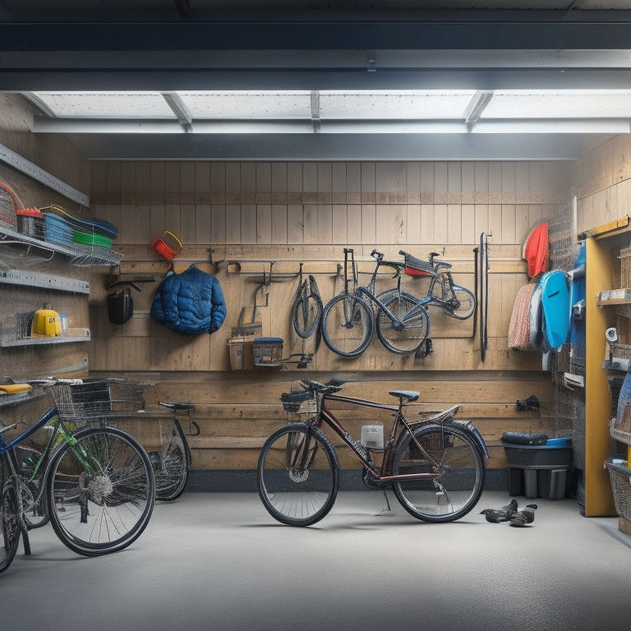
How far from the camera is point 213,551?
4.13m

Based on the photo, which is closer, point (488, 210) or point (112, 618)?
point (112, 618)

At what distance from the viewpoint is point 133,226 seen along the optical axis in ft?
19.6

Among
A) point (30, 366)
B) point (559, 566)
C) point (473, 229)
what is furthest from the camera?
point (473, 229)

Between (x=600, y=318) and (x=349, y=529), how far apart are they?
2389 mm

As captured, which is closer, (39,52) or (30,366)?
(39,52)

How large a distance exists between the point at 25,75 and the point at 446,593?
363 centimetres

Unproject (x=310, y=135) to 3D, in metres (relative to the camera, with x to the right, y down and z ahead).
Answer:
(-0.04, -1.46, 5.42)

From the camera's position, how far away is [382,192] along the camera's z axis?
5.95m

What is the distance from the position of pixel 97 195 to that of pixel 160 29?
9.73 feet

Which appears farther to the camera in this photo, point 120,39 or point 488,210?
point 488,210

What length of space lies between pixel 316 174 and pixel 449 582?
12.0ft

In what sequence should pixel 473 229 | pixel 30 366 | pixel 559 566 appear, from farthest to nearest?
pixel 473 229 > pixel 30 366 > pixel 559 566

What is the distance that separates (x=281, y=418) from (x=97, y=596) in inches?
106

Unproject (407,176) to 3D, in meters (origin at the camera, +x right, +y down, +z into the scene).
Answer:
(0.82, -1.25, 5.96)

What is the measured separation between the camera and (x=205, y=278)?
18.9 ft

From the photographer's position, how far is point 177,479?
5496 mm

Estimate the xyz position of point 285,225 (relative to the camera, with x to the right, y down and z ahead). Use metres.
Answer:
(-0.27, -0.80, 5.95)

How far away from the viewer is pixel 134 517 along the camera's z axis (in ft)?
15.5

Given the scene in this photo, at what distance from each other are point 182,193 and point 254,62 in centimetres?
267

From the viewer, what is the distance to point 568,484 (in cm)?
546

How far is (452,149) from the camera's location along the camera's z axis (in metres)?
5.53

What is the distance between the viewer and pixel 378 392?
5914 mm
